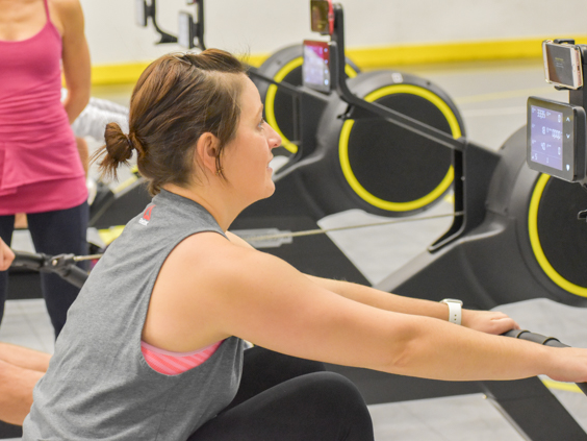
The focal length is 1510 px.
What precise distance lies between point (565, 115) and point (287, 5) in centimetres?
1677

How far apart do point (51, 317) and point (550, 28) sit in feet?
56.8

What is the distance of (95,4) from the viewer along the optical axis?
698 inches

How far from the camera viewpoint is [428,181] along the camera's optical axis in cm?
748

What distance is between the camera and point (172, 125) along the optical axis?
2438mm

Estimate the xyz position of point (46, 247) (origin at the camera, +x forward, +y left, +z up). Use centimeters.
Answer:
(438, 72, -8)

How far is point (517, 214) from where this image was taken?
15.9 ft

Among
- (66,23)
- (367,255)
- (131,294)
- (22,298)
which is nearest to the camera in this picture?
(131,294)

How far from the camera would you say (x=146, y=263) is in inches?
92.4

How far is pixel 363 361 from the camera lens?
2335 millimetres

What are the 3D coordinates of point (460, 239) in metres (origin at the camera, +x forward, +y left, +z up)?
(5.02, -0.55, -0.06)

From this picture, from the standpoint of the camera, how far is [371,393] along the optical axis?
4715 millimetres

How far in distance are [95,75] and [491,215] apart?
1330cm

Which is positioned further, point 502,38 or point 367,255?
point 502,38

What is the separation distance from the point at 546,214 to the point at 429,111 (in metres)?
2.75

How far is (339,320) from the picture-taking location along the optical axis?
227 centimetres

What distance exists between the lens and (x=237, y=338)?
2462mm

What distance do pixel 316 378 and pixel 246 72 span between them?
1.80 ft

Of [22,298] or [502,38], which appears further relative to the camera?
[502,38]

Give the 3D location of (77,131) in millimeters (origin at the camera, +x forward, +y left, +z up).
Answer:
(7618, 1088, 446)

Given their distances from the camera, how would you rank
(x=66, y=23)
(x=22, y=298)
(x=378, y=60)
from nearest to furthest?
(x=66, y=23)
(x=22, y=298)
(x=378, y=60)

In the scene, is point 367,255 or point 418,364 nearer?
point 418,364

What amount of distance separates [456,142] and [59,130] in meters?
1.42
